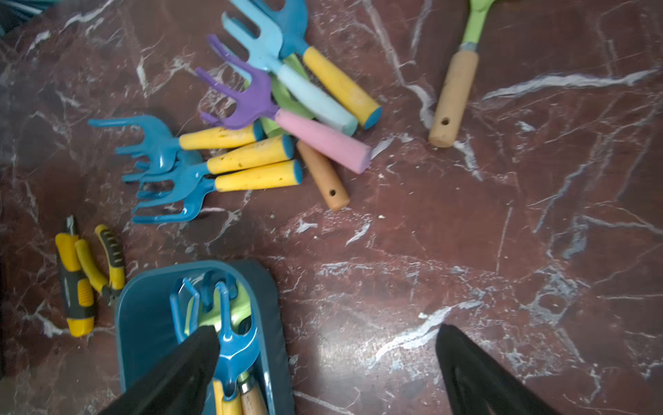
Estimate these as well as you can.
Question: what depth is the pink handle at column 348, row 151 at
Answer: 8.3 inches

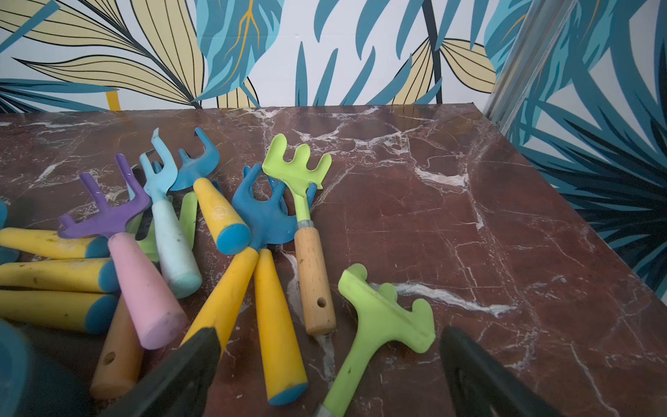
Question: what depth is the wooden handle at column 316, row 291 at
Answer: 7.1 inches

